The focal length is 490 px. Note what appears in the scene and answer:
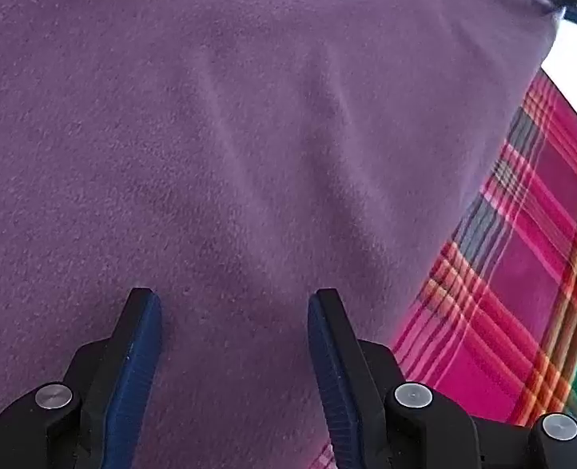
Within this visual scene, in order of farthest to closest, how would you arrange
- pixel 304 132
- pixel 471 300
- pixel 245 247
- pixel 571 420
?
pixel 471 300, pixel 304 132, pixel 245 247, pixel 571 420

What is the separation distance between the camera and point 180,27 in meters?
0.151

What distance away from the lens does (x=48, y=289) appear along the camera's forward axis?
114 mm

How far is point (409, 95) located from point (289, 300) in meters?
0.101

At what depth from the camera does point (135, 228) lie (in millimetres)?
129

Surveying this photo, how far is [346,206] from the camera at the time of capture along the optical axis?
15.8cm

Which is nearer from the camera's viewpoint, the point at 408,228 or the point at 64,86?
the point at 64,86

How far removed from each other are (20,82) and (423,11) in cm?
17.6

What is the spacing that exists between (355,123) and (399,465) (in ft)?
0.412

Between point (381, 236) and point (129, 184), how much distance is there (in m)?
0.081

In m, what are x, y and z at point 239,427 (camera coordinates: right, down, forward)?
(-0.012, 0.051, 0.123)

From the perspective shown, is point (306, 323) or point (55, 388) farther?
point (306, 323)

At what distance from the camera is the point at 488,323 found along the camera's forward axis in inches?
7.29

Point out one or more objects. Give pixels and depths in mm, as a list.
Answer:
- pink-green plaid cover [529,288]: 203 mm

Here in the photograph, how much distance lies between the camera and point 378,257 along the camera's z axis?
0.156m

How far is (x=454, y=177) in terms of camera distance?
184 mm

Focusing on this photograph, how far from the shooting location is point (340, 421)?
0.088 m

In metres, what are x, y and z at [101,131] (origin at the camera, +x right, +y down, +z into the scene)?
(-0.054, -0.029, 0.133)
